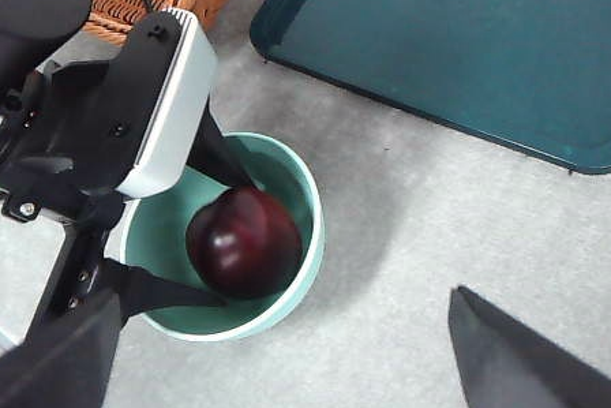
Operator: sideways and vertical correction to aim the gripper at the dark teal tray @ [476, 14]? Measure in centimeters.
Robot: 12.3 to the right / 1.7 up
Operator: what's the forward distance to the dark teal tray @ [476, 14] from the fingertips along the gripper's pointing direction
Measure in centimeters. Digits only.
Robot: 29.8
Operator: Does reaching the bowl @ [158, 234] mean moving the hand left or right?
Robot: left
Operator: from the fingertips, is the plum @ [244, 242] under 10 centimeters away
Return a boolean.
Robot: False
Operator: I need the approach-axis distance from the fingertips to the bowl @ [158, 234]. Measure in centimeters. Digits only.
Robot: 19.9
